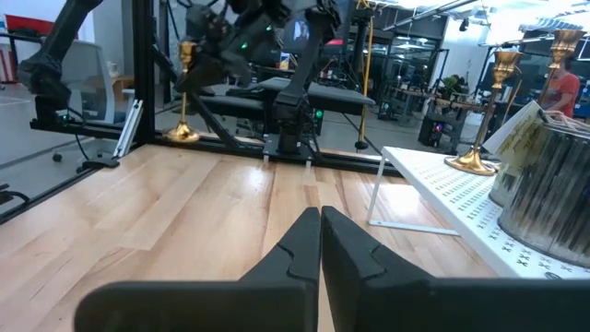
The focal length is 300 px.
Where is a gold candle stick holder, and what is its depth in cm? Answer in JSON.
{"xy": [467, 162], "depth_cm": 42.5}
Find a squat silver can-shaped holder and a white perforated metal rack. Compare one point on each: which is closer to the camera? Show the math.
Squat silver can-shaped holder: pixel (544, 219), depth ≈ 22.3 cm
White perforated metal rack: pixel (454, 189), depth ≈ 33.6 cm
Comparison: 22.3 < 33.6
Answer: squat silver can-shaped holder
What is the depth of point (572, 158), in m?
0.210
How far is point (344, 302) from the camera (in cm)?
7.3
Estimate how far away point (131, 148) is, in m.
0.705
